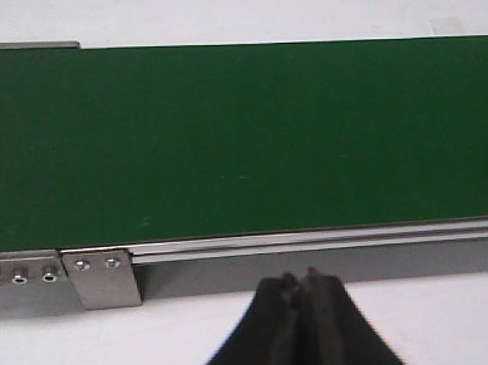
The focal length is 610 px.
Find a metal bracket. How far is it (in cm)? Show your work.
Location: (100, 272)
Opposite edges: (71, 281), (134, 275)
Span in the image = sqrt((134 - 71)**2 + (281 - 275)**2) = 63 px
Physical span ~ 3.3 cm
Distance from the camera = focal length * physical span / span in the image = 610 * 3.3 / 63 = 32.0 cm
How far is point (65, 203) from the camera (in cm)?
33.3
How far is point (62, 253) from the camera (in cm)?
31.8
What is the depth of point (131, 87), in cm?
38.6
